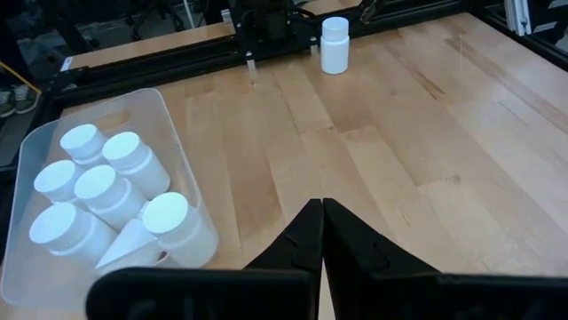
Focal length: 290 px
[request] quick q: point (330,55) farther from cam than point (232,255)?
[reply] Yep
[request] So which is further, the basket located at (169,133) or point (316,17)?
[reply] point (316,17)
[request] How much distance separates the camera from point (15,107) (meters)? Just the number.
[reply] 1.859
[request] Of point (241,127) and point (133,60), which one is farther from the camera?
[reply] point (133,60)
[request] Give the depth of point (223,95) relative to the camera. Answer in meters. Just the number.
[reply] 0.429
